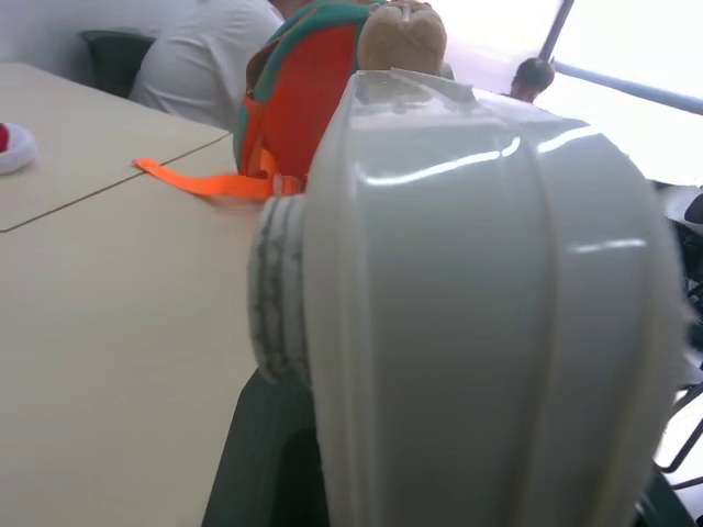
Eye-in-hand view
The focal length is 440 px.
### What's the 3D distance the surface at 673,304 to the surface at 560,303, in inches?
Just about 0.5 inches.

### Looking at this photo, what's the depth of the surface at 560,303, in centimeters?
Maybe 4.8 centimeters.

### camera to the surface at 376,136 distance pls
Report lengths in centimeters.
6.0 centimeters or so.

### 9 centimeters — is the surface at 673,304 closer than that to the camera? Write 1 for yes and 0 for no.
1

